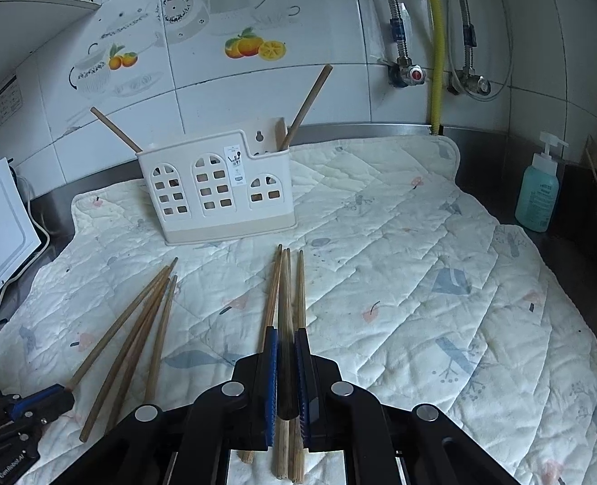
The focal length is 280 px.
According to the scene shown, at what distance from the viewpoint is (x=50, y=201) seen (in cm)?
46.6

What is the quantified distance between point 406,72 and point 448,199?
21.6cm

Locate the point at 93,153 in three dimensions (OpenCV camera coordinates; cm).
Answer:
(-42.3, -19.9, 44.5)

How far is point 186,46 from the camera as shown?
364mm

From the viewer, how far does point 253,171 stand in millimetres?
327

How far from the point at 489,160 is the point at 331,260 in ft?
1.42

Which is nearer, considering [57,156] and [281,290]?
[281,290]

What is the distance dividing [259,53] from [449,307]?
45.4 cm

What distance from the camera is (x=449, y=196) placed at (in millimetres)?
427

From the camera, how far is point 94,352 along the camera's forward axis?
8.26 inches

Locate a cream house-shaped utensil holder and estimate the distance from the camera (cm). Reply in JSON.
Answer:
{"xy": [215, 189], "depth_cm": 33.2}

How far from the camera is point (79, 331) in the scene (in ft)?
0.76

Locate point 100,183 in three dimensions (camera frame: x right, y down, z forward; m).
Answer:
(-0.401, -0.132, 0.455)

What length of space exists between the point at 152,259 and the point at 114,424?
0.24 m

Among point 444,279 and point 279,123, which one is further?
point 279,123

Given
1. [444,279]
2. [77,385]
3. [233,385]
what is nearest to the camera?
[233,385]

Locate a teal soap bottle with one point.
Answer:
(538,194)

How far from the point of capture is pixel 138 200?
46.8 cm

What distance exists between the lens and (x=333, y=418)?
64 millimetres
